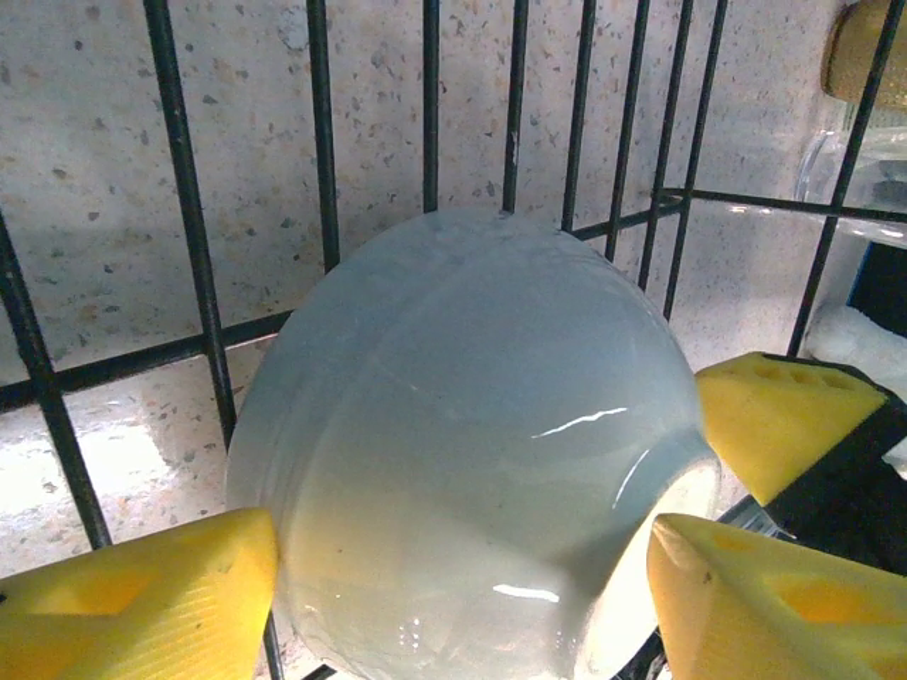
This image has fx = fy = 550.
Drag the dish rack located at (46, 386) horizontally toward the nearest side edge of the frame. Which of its sides is at the front, left or right?
a. right
b. left
b. left
If you ran np.fliplr on the photo, which side would the dish rack located at (46, 386) appear on, left or right?
a. right
b. left
a. right
